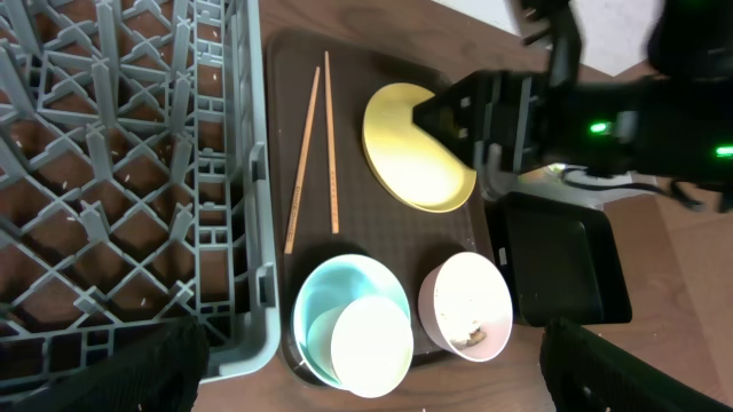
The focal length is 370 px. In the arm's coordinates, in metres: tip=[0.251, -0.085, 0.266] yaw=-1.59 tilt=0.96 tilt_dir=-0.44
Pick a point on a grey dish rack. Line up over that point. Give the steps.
Grey dish rack: at (139, 242)
Going straight down, the gripper lands at: (203, 349)
Offset right in the image: about -0.066 m
Offset up in the image: about 0.082 m
Image right, in the arm's axes = (cos(yaw), sin(yaw)) = (cos(-1.59), sin(-1.59)) = (-0.019, -1.000)
Image up, in the arm's axes = (-sin(yaw), cos(yaw)) = (1.000, -0.019)
Move = offset right * image right + offset up * image up = -0.066 * (-0.019, -1.000) + 0.082 * (1.000, -0.019) = (0.083, 0.064) m
New position = tip + move = (0.251, -0.085) + (0.083, 0.064) = (0.334, -0.021) m
Length of the move = sqrt(0.083^2 + 0.064^2) = 0.105 m
Lined up before moving (within 0.02 m)? 0.105 >= 0.02, so no
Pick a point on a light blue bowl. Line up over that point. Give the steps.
Light blue bowl: at (349, 278)
Going straight down, the gripper lands at: (203, 349)
Offset right in the image: about 0.124 m
Offset up in the image: about 0.069 m
Image right, in the arm's axes = (cos(yaw), sin(yaw)) = (cos(-1.59), sin(-1.59)) = (-0.019, -1.000)
Image up, in the arm's axes = (-sin(yaw), cos(yaw)) = (1.000, -0.019)
Move = offset right * image right + offset up * image up = 0.124 * (-0.019, -1.000) + 0.069 * (1.000, -0.019) = (0.067, -0.125) m
New position = tip + move = (0.251, -0.085) + (0.067, -0.125) = (0.318, -0.210) m
Length of the move = sqrt(0.067^2 + (-0.125)^2) = 0.142 m
Lined up before moving (within 0.02 m)? 0.142 >= 0.02, so no
